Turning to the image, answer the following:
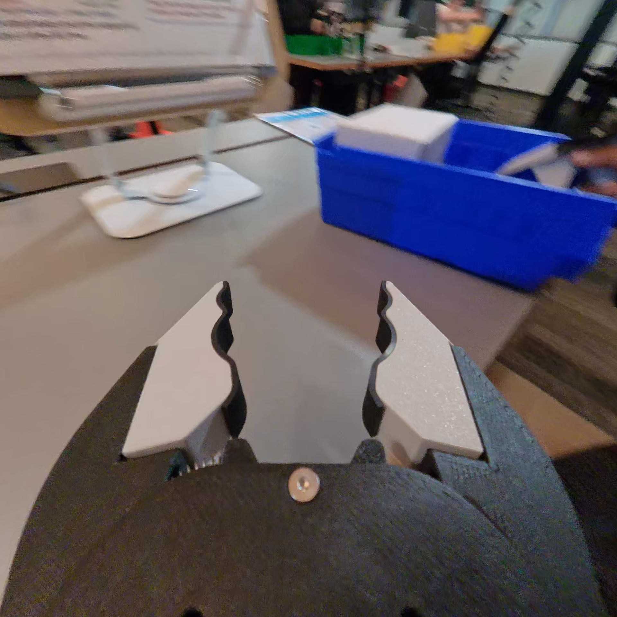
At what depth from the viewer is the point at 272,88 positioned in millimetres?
337

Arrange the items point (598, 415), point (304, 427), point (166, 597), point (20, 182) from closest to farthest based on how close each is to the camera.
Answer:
point (166, 597)
point (304, 427)
point (20, 182)
point (598, 415)

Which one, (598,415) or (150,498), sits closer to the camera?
(150,498)

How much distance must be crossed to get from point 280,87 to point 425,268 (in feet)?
1.005

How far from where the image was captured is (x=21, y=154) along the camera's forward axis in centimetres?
217.8

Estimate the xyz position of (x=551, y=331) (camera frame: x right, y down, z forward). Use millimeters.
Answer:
(1133, 108, 1205)

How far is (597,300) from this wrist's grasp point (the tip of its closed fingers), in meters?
1.940

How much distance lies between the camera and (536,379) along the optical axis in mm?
1040

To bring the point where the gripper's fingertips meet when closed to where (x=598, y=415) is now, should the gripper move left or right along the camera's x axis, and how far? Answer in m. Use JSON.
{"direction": "right", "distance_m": 1.069}

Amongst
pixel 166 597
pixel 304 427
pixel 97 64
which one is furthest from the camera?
pixel 97 64

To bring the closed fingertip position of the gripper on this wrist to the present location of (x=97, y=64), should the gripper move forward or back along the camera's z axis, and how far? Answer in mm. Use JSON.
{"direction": "forward", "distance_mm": 73}

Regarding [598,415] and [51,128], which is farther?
[598,415]

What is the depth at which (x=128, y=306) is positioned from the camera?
0.255 m

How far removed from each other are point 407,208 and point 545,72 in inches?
287.57

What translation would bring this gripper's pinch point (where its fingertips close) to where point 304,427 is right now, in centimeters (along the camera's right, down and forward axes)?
(-0.3, 10.1, 3.6)

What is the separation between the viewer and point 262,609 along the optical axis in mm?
37

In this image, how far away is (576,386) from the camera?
1.025 m

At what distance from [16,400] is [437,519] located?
28.1 cm

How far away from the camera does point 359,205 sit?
0.321 meters

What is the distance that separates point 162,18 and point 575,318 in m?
1.798

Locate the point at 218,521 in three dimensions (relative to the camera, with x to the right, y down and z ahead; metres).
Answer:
(-0.016, 0.037, 0.045)

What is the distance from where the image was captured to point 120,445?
0.060 meters

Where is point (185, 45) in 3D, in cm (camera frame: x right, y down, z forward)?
(-12.4, -26.6, 26.2)

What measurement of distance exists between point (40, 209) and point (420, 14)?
3.978 meters

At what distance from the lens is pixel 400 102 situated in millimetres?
2812

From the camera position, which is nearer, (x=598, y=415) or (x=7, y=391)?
(x=7, y=391)

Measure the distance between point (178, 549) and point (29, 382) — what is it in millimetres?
252
